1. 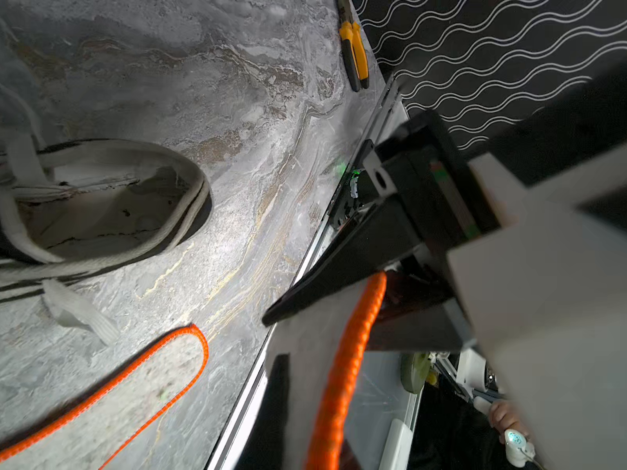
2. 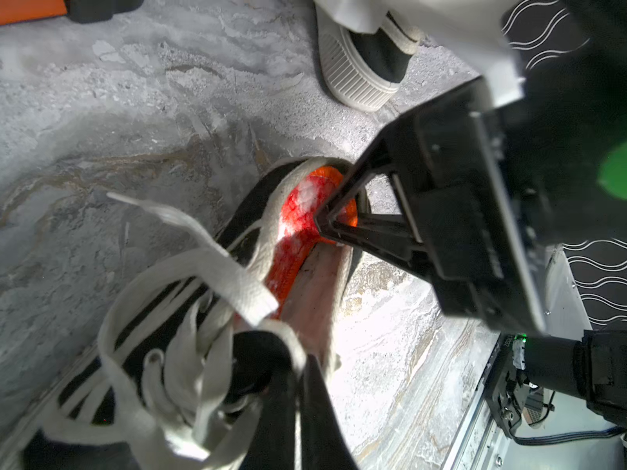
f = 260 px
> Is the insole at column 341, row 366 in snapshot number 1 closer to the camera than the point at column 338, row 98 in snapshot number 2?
yes
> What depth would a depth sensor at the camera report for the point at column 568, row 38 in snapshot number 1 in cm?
44.4 cm
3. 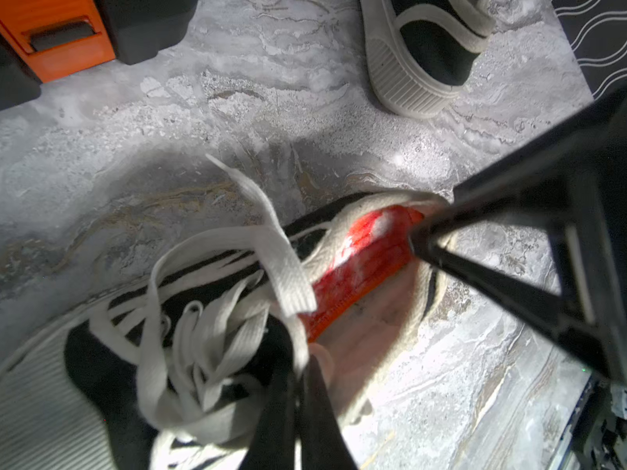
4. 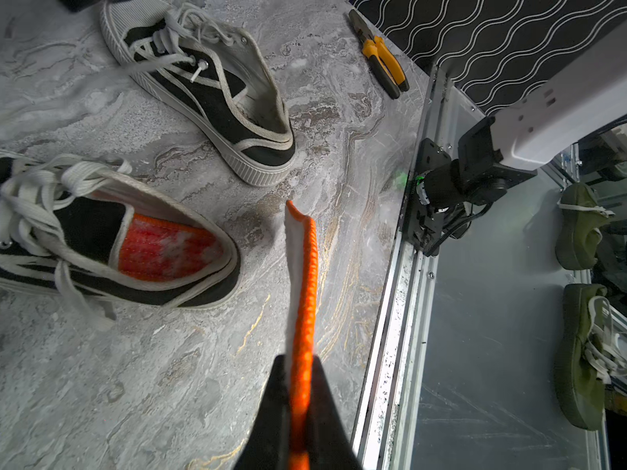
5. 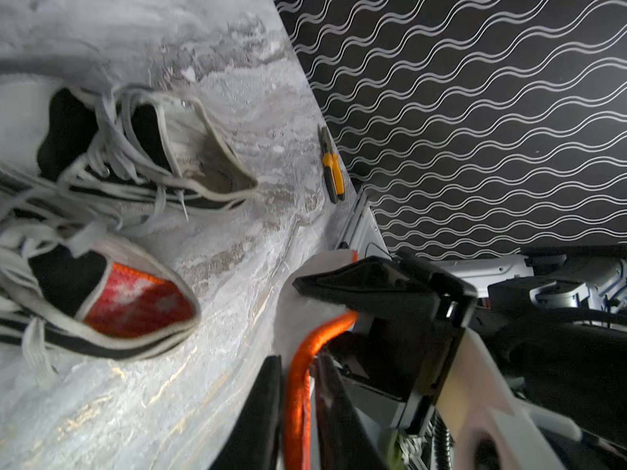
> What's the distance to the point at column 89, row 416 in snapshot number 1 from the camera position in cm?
21.5 cm
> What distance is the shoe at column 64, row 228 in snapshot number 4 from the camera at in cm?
17.2 cm
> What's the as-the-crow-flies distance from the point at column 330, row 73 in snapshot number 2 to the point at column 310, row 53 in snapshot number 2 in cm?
3.2 cm
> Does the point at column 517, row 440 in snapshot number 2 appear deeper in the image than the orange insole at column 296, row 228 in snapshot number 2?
yes
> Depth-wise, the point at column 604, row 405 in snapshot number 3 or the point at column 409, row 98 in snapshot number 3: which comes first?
the point at column 409, row 98 in snapshot number 3
